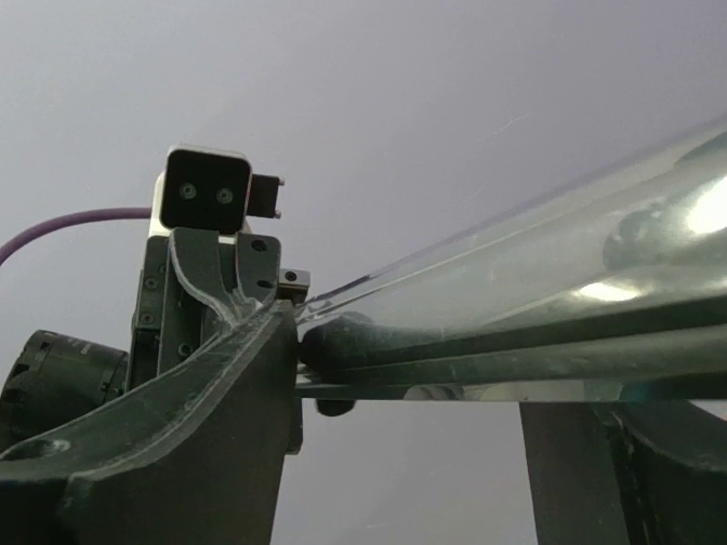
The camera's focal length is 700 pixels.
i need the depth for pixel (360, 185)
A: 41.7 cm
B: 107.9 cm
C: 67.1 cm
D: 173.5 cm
C

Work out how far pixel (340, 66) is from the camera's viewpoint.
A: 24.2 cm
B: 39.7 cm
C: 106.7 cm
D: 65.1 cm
D

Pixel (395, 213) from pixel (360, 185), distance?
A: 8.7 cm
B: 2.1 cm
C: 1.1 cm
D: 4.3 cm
D

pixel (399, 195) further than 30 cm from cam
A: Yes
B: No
A

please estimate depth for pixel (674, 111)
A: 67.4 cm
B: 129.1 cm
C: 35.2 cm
A

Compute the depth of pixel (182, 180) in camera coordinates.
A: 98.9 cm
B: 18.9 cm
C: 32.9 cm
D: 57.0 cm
C

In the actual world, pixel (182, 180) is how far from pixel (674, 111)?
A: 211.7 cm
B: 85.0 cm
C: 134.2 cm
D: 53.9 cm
D

